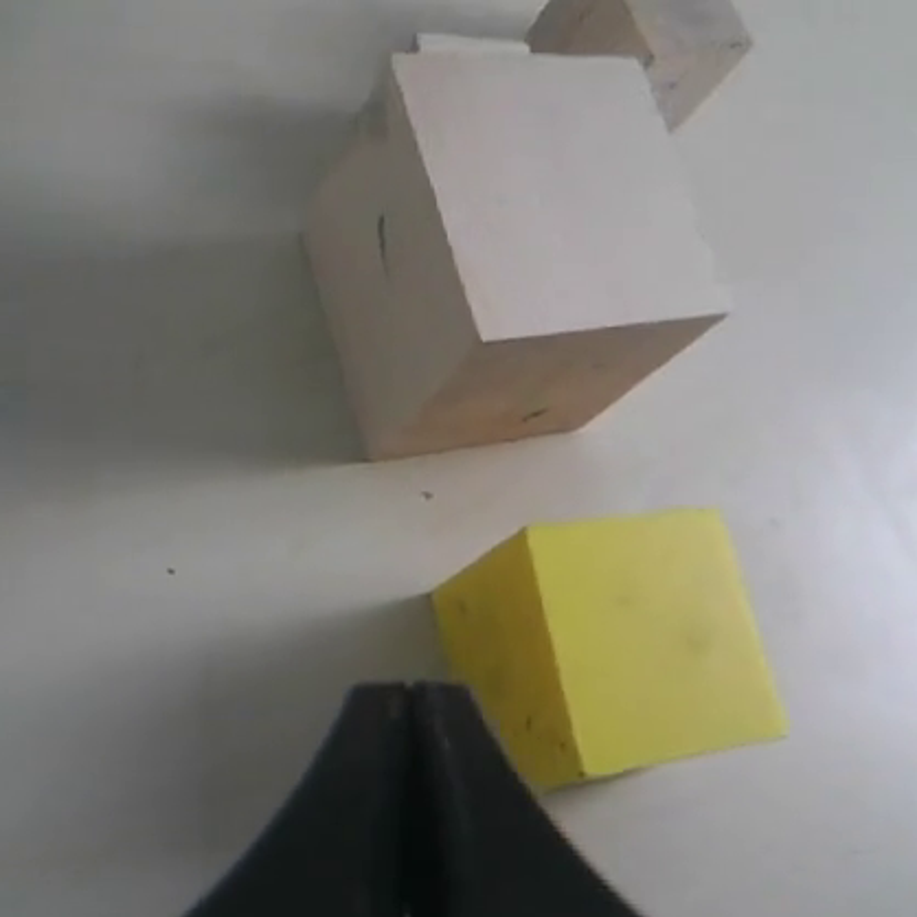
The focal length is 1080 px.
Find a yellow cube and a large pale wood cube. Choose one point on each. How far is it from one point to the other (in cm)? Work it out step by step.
Yellow cube: at (604, 646), depth ~ 25.7 cm
Large pale wood cube: at (512, 262), depth ~ 26.4 cm
Difference across the image ~ 9.5 cm
Depth difference = 26.4 - 25.7 = 0.7 cm
Total distance = sqrt(difference across the image**2 + depth difference**2) = sqrt(9.5**2 + 0.7**2) = 9.5 cm
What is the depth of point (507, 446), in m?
0.342
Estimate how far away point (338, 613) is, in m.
0.301
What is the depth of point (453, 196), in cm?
26.5
